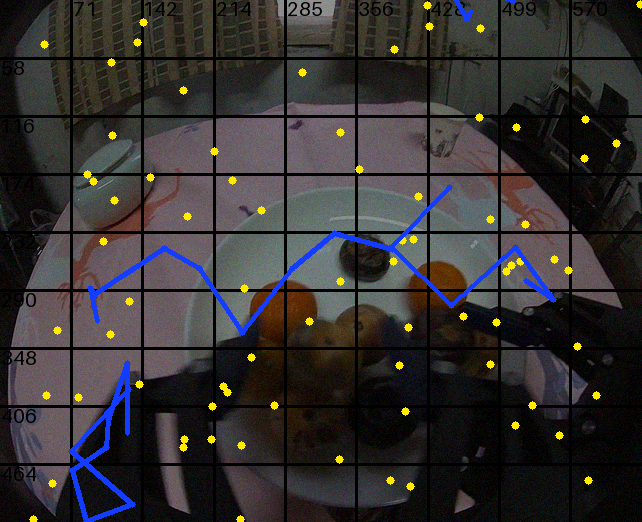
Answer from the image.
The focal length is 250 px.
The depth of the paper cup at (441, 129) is 298mm.
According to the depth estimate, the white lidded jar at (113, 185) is 218mm from the camera.
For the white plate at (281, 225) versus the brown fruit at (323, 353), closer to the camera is the brown fruit.
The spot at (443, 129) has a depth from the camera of 298mm.
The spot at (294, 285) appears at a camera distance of 159mm.
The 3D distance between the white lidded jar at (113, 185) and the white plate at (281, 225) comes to 233mm.
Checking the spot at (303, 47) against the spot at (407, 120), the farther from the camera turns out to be the spot at (303, 47).
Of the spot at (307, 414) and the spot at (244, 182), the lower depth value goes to the spot at (307, 414).
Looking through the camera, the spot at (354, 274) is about 194mm away.
